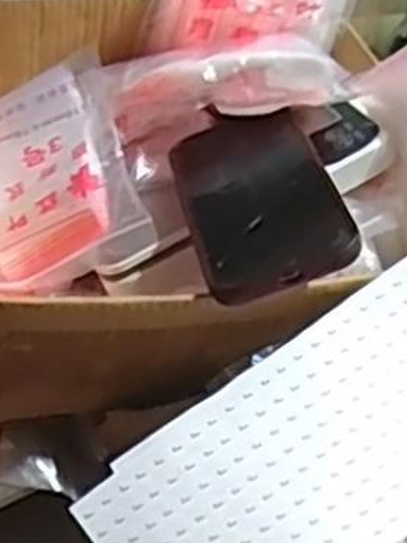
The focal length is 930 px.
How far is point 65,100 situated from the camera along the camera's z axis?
1.965ft

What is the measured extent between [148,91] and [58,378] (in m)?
0.188

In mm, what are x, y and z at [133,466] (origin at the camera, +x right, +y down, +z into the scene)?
(-37, 104, 499)

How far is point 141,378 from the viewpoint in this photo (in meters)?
0.547

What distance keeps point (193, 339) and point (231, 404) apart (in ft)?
0.144

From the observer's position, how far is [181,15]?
0.643 m

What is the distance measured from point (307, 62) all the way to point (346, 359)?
0.185 m

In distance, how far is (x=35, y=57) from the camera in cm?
65.3

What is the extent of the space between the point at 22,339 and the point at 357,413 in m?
0.183

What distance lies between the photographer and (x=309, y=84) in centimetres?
57.4

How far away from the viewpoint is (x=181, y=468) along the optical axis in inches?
19.57

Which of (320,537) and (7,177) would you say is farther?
(7,177)

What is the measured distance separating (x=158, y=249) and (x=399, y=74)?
187 millimetres

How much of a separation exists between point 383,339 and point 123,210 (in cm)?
16.3

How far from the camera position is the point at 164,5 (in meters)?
0.639

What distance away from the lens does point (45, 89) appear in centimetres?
60.8

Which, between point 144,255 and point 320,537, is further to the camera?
point 144,255

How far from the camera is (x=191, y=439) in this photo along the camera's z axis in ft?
1.636

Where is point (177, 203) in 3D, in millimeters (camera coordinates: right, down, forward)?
(-17, -43, 584)

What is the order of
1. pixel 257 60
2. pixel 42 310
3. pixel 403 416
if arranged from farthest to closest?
1. pixel 257 60
2. pixel 403 416
3. pixel 42 310

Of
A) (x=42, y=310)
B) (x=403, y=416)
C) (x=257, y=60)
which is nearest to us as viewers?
(x=42, y=310)

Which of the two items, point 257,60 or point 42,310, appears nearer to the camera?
point 42,310

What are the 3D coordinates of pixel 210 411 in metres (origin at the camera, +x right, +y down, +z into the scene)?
(0.004, 0.075, 0.502)
